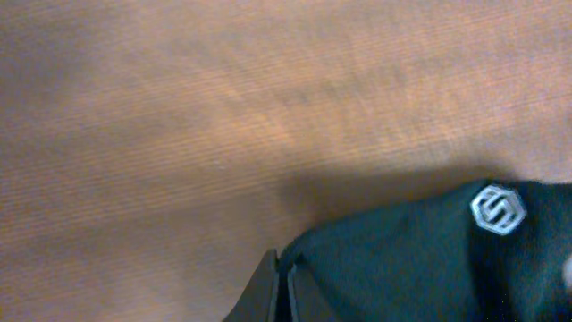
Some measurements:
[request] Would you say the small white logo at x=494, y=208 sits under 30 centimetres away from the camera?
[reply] yes
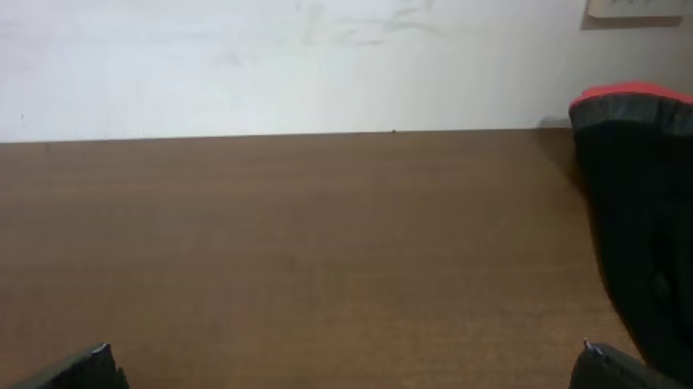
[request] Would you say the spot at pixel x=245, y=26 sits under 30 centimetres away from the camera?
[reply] no
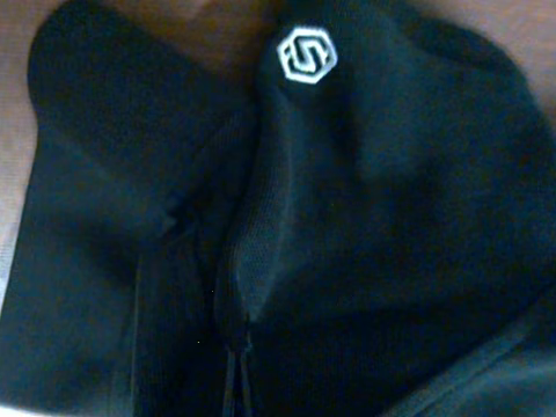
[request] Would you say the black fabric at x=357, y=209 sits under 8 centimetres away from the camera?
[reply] no
